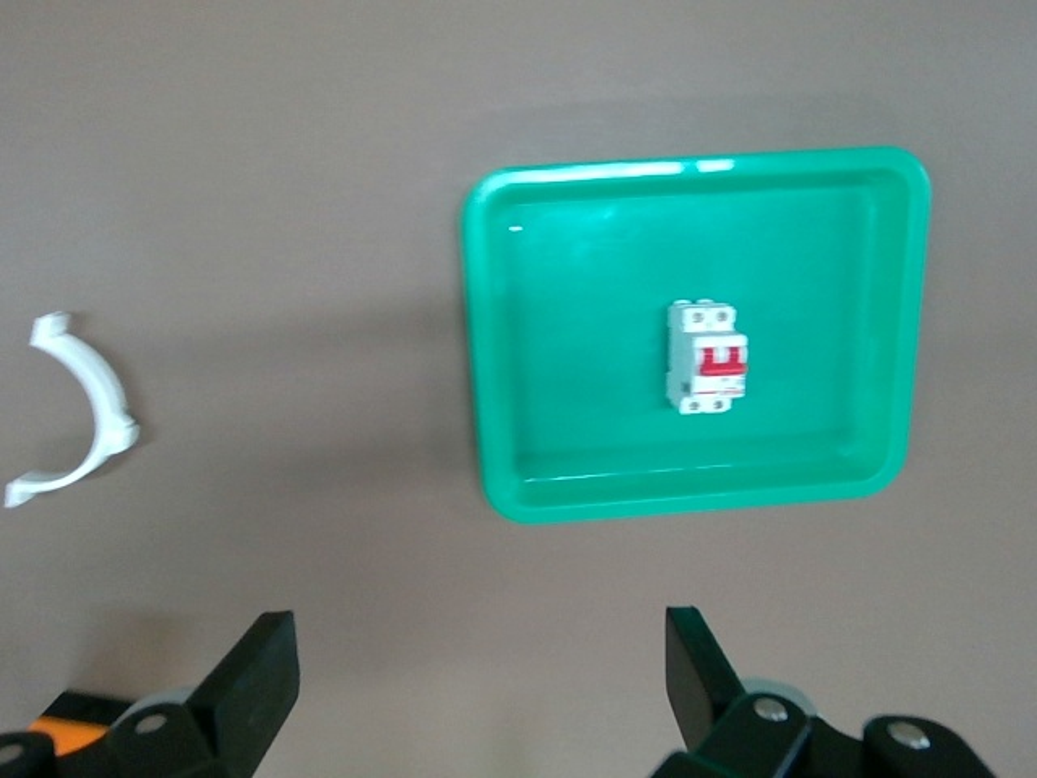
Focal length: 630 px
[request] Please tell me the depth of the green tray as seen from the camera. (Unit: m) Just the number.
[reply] 0.471
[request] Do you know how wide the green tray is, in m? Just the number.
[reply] 0.334
